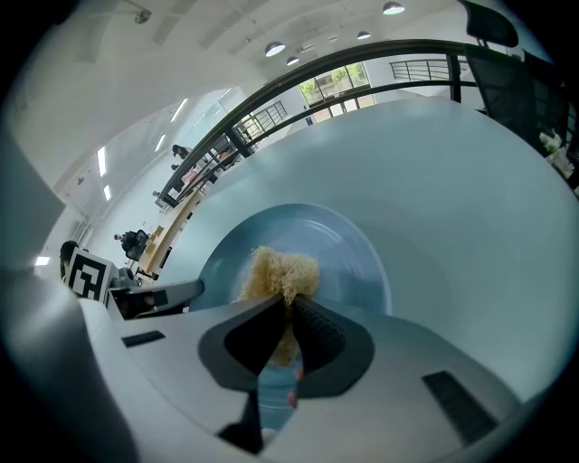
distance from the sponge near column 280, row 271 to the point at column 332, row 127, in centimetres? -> 50.5
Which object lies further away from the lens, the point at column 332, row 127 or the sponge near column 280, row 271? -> point at column 332, row 127
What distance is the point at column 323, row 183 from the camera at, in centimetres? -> 22.7
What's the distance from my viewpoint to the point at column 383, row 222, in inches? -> 5.3
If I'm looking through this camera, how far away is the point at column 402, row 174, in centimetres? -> 15.5
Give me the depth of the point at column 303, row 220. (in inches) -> 6.8
